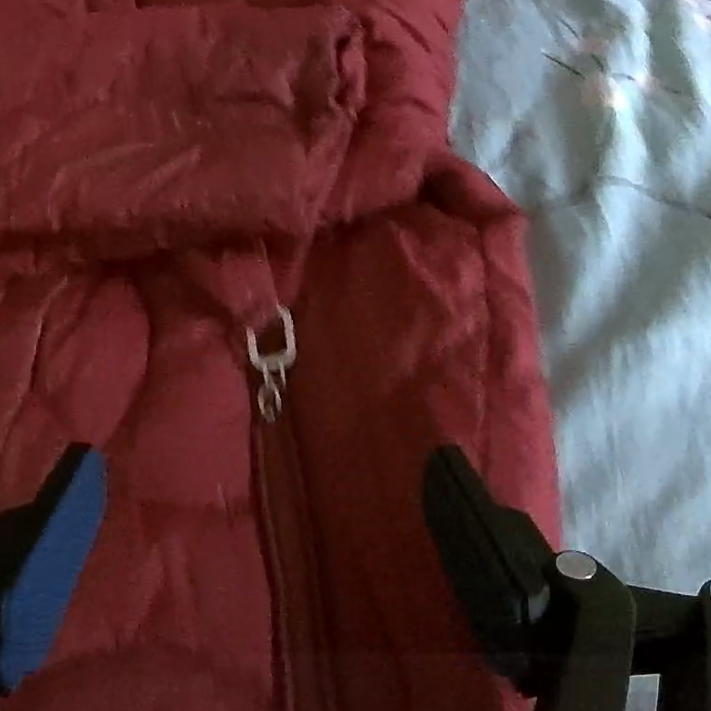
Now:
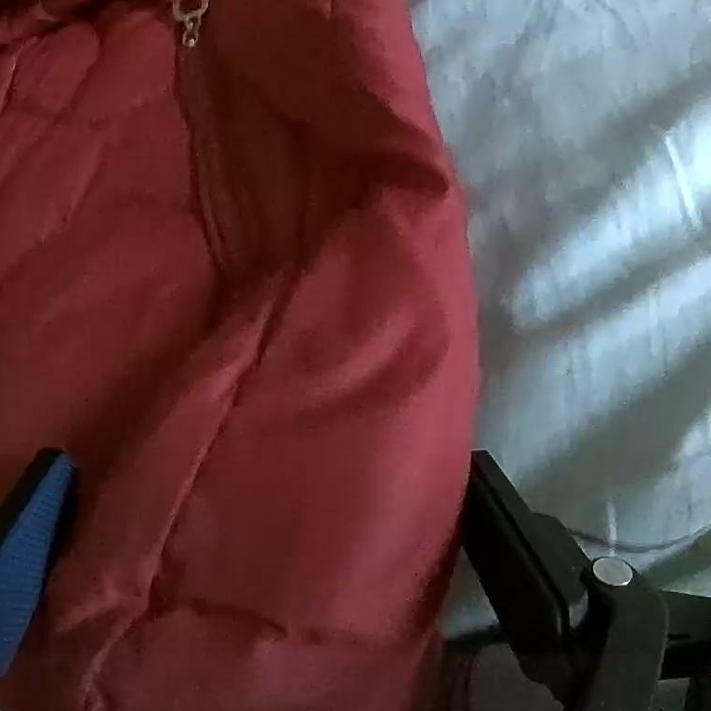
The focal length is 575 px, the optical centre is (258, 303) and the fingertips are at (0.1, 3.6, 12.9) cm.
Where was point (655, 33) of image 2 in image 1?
out of view
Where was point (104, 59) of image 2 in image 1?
[157, 380]
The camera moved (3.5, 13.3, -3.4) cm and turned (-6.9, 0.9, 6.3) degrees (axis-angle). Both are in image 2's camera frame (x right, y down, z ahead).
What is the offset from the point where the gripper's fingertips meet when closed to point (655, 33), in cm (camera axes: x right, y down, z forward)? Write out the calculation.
Same point in image 1: out of view, so can't triangulate
Estimated depth ~ 16.6 cm
Right of the camera ~ 15.5 cm
Down from the camera ~ -10.5 cm
From the fingertips = (right, down, depth) - fingertips = (15.5, -10.5, 16.6) - (0.1, 3.6, 12.9) = (15.4, -14.1, 3.7) cm
Would the fingertips close on that exact spot? no
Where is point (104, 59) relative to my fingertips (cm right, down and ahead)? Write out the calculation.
Same point in image 1: (157, 380)
Lens distortion: too large to triangulate
Estimated depth ~ 25.3 cm
Right of the camera ~ -7.5 cm
Down from the camera ~ -11.8 cm
From the fingertips = (right, down, depth) - fingertips = (-7.5, -11.8, 25.3) - (0.1, 3.6, 12.9) = (-7.6, -15.4, 12.4) cm
Would the fingertips close on that exact spot? no
